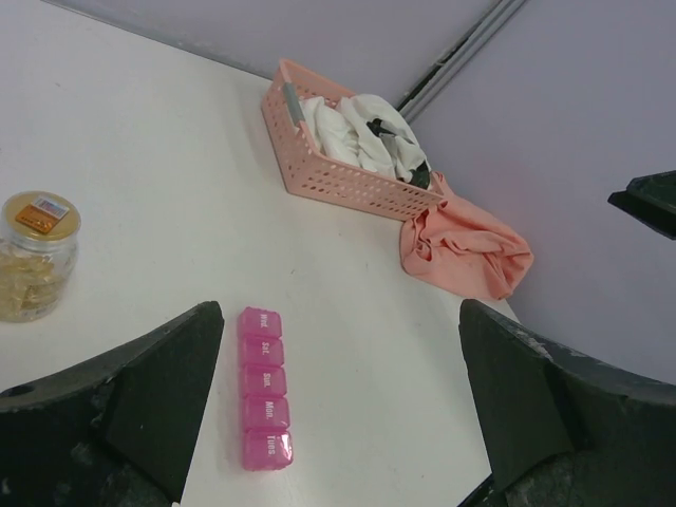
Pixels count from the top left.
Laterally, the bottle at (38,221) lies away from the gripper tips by 180 mm left.
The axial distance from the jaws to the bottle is 91 mm.
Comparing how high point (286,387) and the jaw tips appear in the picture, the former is lower.
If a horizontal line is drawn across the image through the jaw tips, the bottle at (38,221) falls above it.
